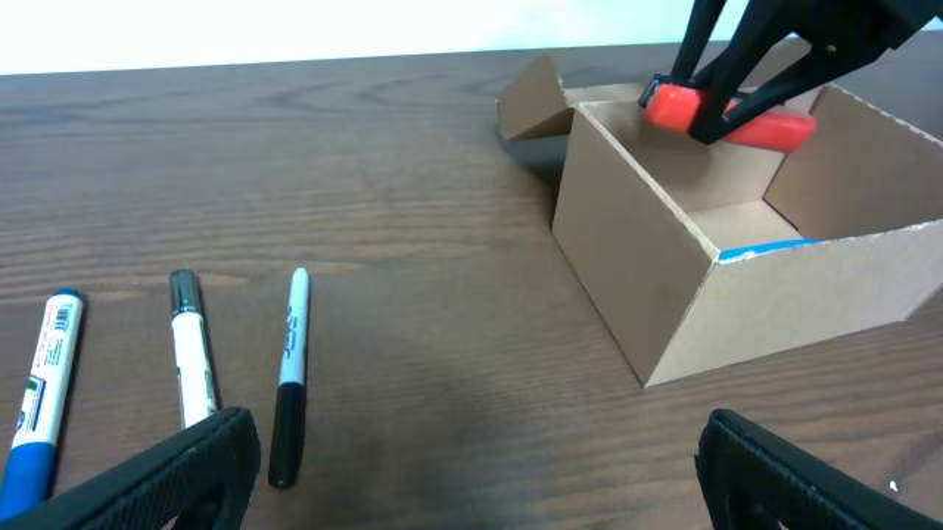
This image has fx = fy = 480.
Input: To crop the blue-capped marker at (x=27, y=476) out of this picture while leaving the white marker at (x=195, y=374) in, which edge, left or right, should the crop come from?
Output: left
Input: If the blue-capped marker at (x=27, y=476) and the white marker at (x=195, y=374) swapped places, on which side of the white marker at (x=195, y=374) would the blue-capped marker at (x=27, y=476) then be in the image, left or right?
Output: right
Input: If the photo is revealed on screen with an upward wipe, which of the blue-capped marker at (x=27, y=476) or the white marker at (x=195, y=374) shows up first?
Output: the blue-capped marker
